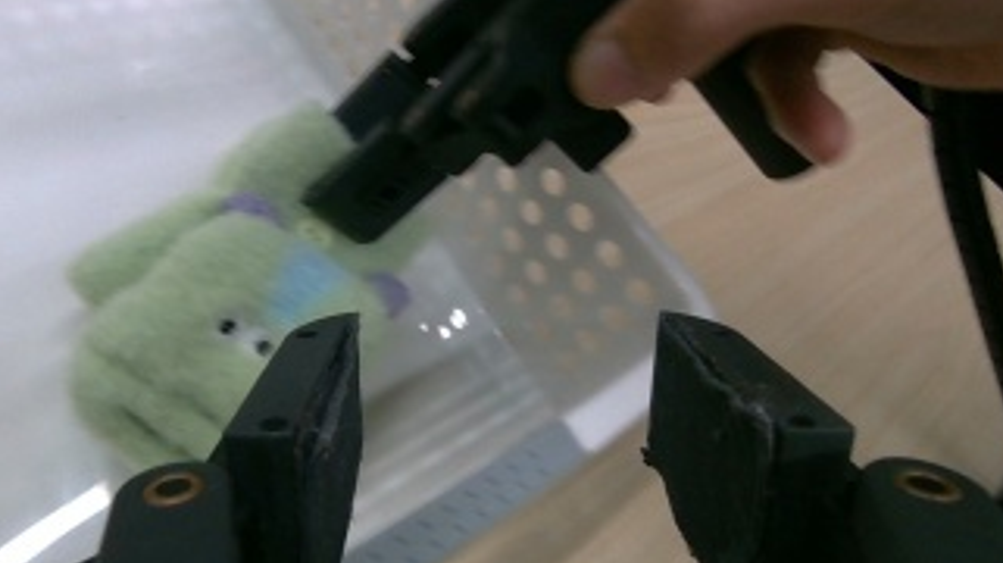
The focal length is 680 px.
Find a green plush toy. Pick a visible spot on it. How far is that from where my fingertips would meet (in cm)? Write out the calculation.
Where the fingertips would meet: at (518, 354), depth ≈ 11.2 cm
Green plush toy: at (229, 267), depth ≈ 18.1 cm
Forward = object depth - fingertip depth = 18.1 - 11.2 = 6.9 cm
Right of the fingertips ≈ -7.1 cm
Down from the fingertips ≈ -1.9 cm
Straight-line distance = √(forward² + right² + down²) = √(6.9² + (-7.1)² + (-1.9)²) = 10.1 cm
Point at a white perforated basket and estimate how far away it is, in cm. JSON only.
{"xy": [35, 76], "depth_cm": 25.4}
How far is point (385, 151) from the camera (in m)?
0.181
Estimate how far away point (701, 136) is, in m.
0.384
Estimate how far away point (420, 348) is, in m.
0.250
